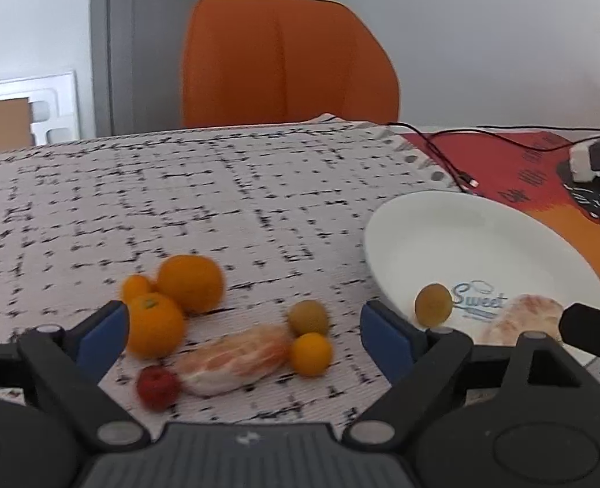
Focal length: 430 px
camera depth of the peeled pomelo segment at pixel (523, 322): 10.5 in.
depth reading for the small brown round fruit at pixel (433, 305): 10.0 in.
the white plate at pixel (500, 236) or the orange chair at pixel (286, 62) in front: The white plate.
less depth (the small red fruit at pixel (157, 386) vs the surface at (509, 339)): The small red fruit at pixel (157, 386).
closest between the small orange fruit at pixel (310, 354) and the surface at (537, 46): The small orange fruit at pixel (310, 354).
closer to viewer the surface at (573, 84) vs the surface at (37, 70): The surface at (573, 84).
